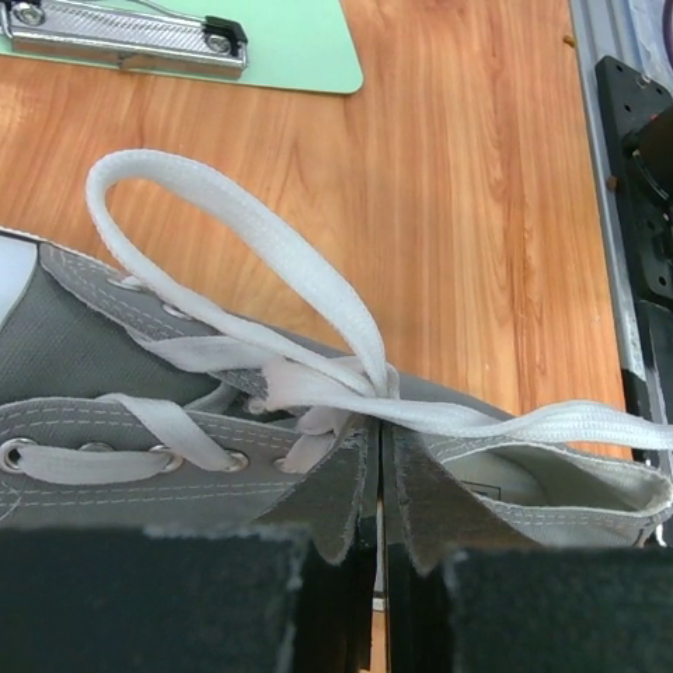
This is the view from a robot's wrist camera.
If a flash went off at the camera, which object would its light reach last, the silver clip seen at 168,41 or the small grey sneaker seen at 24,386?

The silver clip

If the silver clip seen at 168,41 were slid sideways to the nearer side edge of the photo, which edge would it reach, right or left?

Left

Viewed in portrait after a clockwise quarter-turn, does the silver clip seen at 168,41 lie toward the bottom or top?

Top

